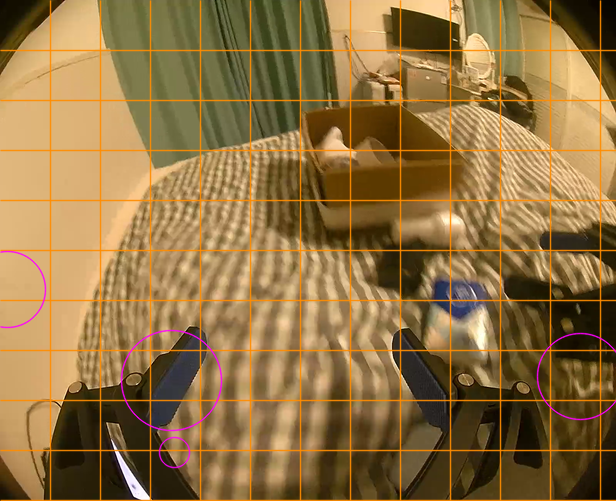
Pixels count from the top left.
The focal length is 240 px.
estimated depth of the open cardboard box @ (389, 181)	23cm.
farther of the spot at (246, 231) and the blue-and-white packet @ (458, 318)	The spot at (246, 231).
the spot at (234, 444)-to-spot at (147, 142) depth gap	60cm.
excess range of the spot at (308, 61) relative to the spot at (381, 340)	141cm.
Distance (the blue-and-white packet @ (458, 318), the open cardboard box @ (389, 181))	16cm.
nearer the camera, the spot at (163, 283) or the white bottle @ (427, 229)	The spot at (163, 283).
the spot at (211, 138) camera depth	130cm.
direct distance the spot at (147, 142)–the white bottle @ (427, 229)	98cm.
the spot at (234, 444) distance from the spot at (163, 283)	17cm.
